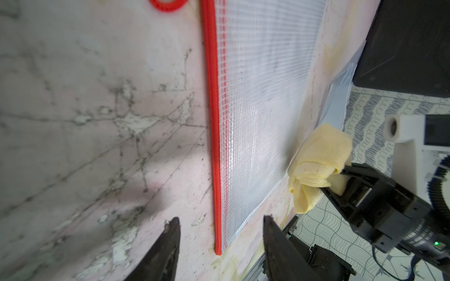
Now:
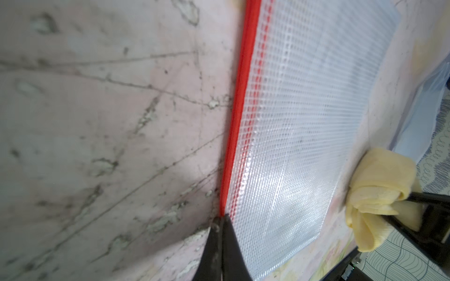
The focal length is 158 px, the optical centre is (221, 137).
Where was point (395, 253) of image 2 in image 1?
[321, 215]
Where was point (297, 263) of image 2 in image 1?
[237, 248]
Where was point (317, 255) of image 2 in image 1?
[257, 235]
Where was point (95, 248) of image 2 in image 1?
out of view
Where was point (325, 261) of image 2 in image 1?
hidden
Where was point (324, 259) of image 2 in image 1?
hidden
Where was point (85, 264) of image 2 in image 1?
out of view
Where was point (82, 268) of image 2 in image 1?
out of view
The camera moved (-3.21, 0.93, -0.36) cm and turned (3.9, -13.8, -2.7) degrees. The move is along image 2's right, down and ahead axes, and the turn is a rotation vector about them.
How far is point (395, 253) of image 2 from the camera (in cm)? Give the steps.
Match in image 1: (321, 215)
Lens distortion: small, but non-square pixels can throw off triangulation
Depth by eye ≈ 50.3 cm
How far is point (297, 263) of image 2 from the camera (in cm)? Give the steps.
Match in image 1: (237, 248)
Lens distortion: small, but non-square pixels can throw off triangulation
Depth by eye ≈ 20.1 cm
